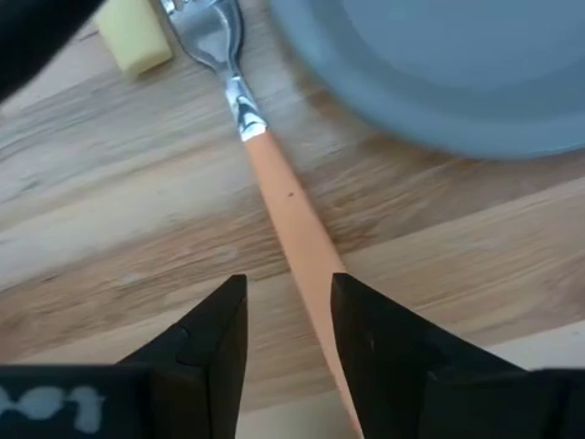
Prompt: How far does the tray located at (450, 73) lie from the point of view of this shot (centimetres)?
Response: 12.8 centimetres

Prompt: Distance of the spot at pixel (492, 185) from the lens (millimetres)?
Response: 134 millimetres

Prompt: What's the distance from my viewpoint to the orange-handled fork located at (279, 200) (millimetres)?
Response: 125 millimetres

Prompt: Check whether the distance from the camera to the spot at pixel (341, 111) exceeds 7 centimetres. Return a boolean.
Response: true

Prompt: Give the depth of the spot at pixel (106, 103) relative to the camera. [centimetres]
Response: 13.5 centimetres

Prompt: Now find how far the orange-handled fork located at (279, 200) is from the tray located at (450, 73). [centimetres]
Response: 6.6 centimetres

